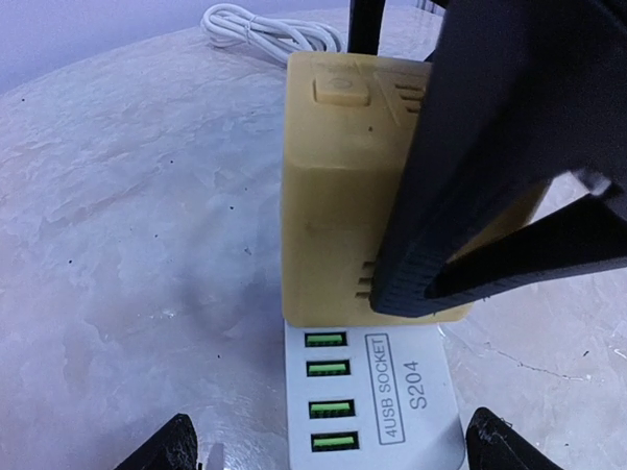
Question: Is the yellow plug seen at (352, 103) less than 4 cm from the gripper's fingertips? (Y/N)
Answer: N

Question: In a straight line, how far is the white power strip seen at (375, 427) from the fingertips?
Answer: 1.3 cm

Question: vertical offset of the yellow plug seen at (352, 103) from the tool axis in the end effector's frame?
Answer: up 8.2 cm

